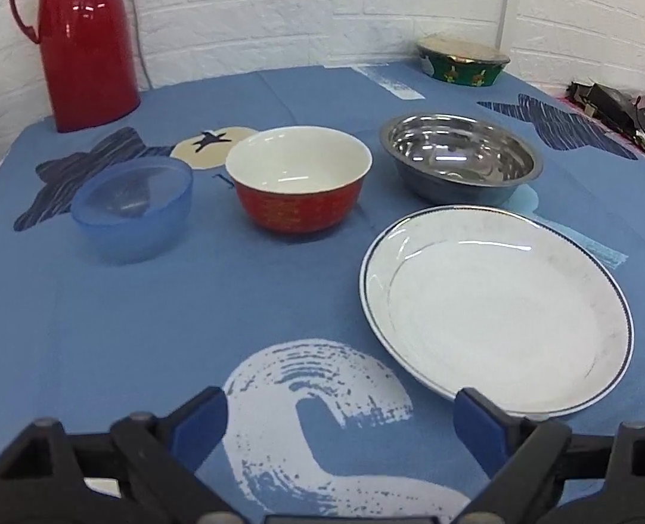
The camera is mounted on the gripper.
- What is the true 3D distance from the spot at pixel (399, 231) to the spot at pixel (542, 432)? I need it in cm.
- 21.9 centimeters.
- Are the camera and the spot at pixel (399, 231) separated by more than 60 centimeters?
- No.
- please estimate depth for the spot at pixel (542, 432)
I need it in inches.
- 3.4 inches.
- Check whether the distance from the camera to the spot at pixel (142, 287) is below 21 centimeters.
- No.
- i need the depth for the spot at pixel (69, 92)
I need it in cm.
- 51.2 centimeters.
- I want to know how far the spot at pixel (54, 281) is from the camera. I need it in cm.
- 30.5 centimeters.
